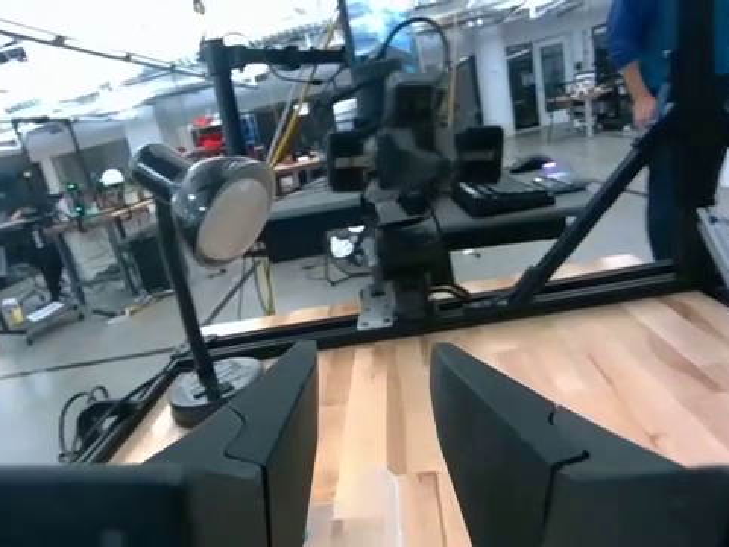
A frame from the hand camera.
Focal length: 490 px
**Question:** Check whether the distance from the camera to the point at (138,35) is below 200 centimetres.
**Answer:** nope

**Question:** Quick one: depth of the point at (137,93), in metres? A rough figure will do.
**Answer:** 4.29

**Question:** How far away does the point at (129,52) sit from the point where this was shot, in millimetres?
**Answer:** 4064

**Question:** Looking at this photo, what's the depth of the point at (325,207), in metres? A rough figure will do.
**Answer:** 1.04

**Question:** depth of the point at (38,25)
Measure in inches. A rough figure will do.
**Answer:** 146

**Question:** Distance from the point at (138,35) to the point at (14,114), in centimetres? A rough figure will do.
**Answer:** 135

